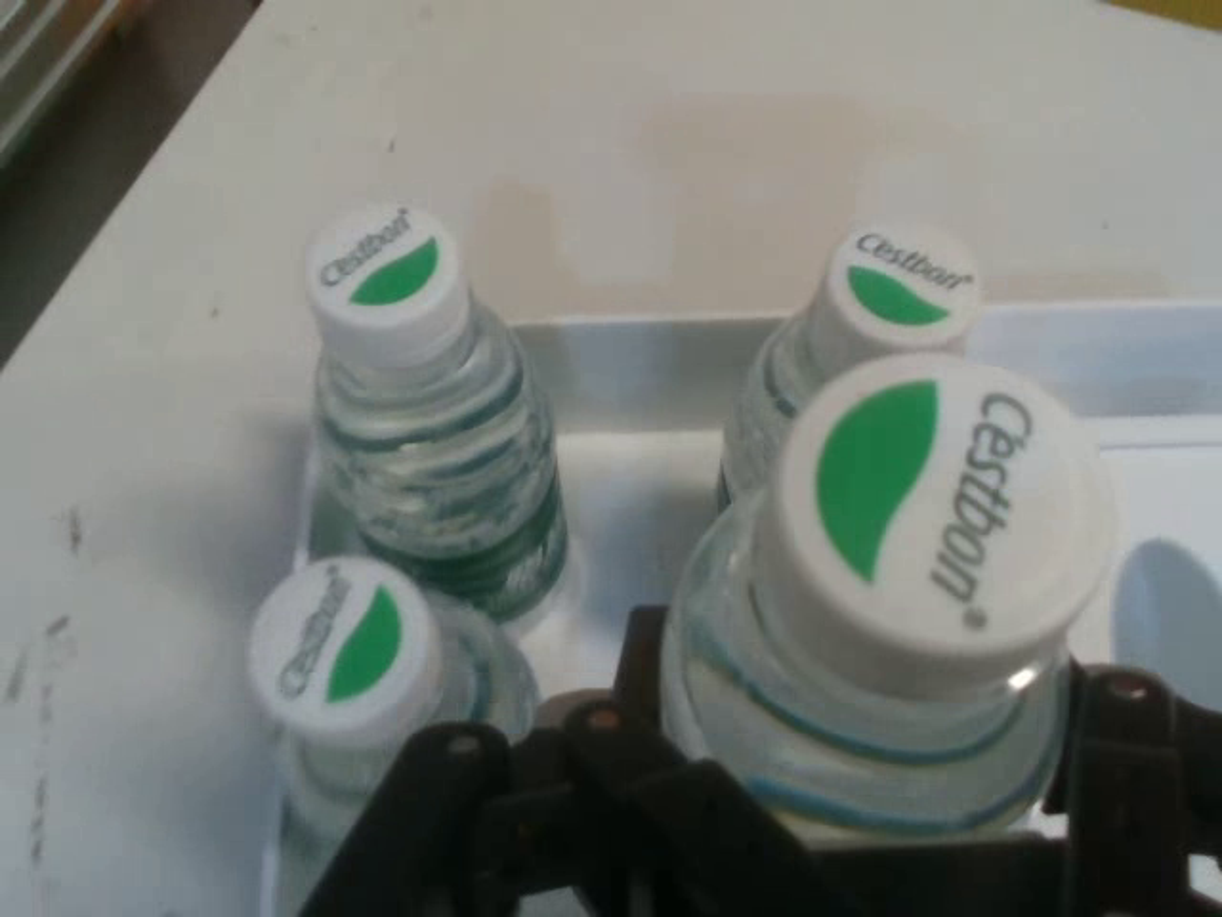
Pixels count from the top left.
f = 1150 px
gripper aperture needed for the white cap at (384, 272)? 30 mm
